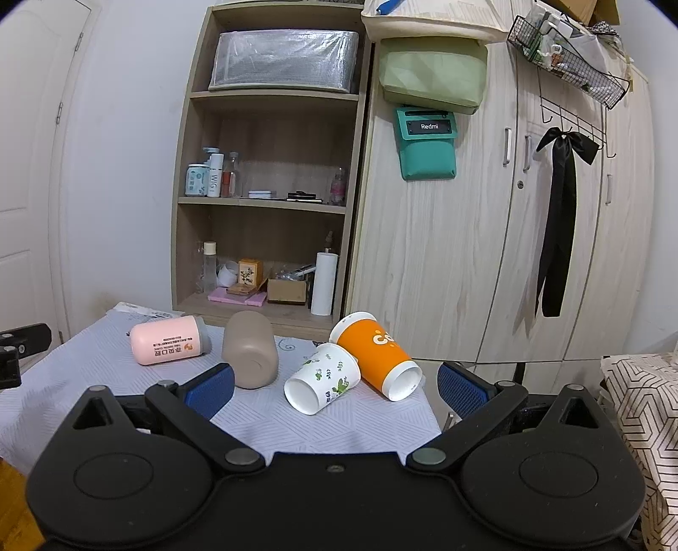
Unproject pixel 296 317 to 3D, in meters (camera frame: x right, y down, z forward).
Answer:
(-0.110, 0.064, 0.882)

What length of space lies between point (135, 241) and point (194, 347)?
3.262 ft

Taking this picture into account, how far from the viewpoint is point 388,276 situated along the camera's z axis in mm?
756

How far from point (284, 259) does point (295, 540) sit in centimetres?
106.8

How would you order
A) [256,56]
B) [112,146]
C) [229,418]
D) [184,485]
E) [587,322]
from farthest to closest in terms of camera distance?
[112,146], [587,322], [256,56], [229,418], [184,485]

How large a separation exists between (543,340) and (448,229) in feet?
1.61

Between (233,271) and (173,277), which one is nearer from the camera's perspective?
(173,277)

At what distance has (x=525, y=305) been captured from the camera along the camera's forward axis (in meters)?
0.78

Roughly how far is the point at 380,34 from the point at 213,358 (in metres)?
0.72

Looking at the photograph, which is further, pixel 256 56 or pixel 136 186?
pixel 136 186

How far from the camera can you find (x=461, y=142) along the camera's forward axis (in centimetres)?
65.6

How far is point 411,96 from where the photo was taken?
56.3 cm

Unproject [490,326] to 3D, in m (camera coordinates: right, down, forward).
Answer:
(0.428, 0.089, 0.796)

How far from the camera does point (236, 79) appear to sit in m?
0.65

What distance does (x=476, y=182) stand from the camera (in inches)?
26.96

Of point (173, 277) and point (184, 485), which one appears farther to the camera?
point (173, 277)

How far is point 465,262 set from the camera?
74.3cm

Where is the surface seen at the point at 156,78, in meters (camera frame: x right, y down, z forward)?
(-0.750, -0.904, 0.928)

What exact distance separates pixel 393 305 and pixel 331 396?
1.477 ft

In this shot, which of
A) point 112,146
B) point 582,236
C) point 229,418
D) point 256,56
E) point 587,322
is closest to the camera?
point 229,418

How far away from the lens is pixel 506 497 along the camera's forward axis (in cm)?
4.1

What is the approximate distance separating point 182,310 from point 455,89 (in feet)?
2.96

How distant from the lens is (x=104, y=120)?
95.3 centimetres
